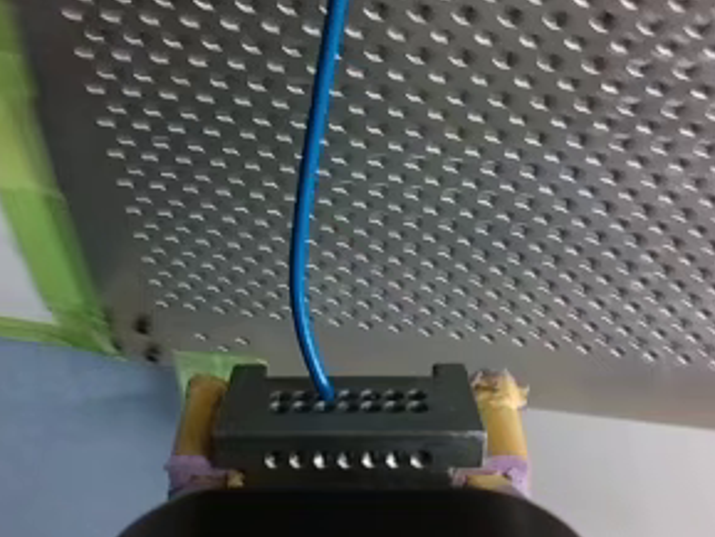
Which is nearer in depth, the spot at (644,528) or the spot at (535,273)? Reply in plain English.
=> Between the spot at (644,528) and the spot at (535,273), the one more in the foreground is the spot at (535,273).
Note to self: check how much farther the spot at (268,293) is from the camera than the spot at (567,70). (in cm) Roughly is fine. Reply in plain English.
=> With the spot at (567,70) set to zero depth, the spot at (268,293) sits at 13 centimetres.
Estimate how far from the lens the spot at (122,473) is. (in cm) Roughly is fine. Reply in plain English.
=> The z-distance from the camera to the spot at (122,473) is 67 centimetres.
